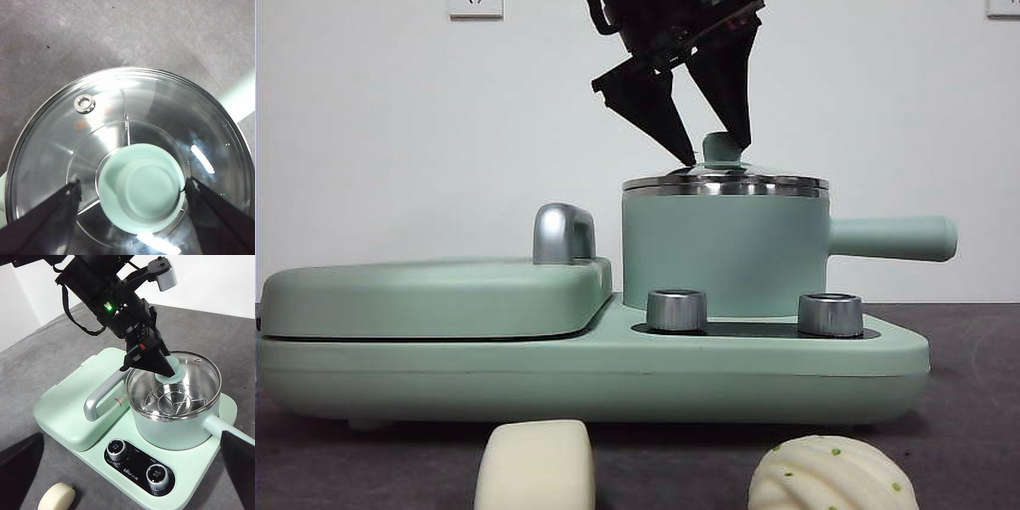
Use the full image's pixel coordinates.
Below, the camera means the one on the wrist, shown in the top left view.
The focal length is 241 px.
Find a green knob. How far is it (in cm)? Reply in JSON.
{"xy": [143, 185], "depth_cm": 11.2}
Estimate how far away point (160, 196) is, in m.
0.112
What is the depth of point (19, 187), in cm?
14.8
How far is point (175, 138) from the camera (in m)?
0.178
